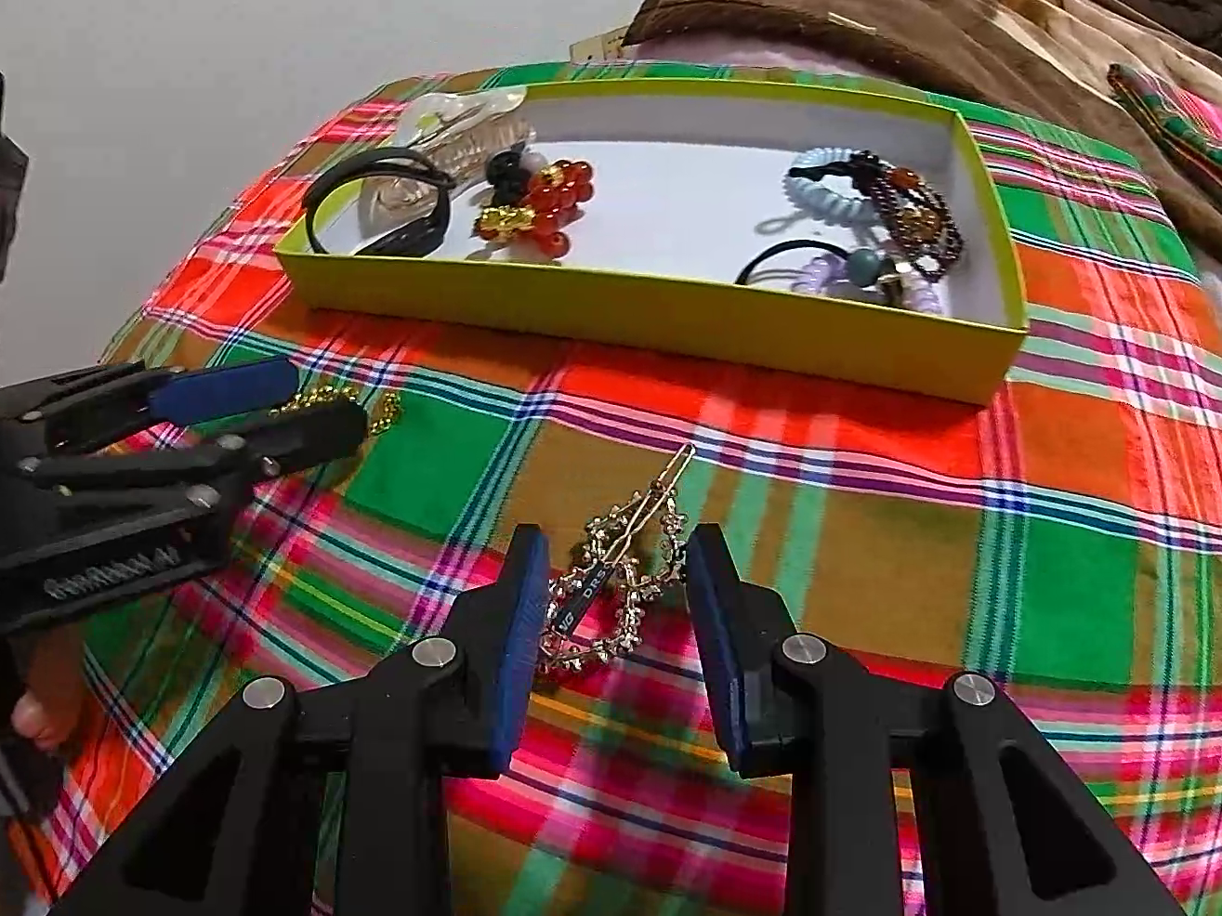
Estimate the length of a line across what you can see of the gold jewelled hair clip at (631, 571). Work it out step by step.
True size ~ 2.4 cm
Edge pixels: (581, 539), (662, 592)
Size in the image = sqrt((662 - 581)**2 + (592 - 539)**2) = 97 px
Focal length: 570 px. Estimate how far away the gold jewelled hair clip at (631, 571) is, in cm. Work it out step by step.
Distance from the camera = focal length * true size / size in the image = 570 * 2.4 / 97 = 14.1 cm
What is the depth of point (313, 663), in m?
0.13
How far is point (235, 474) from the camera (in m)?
0.12
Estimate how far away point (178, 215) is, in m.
0.67
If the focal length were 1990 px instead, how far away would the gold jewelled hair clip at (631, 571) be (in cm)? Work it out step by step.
Distance from the camera = focal length * true size / size in the image = 1990 * 2.4 / 97 = 49.2 cm
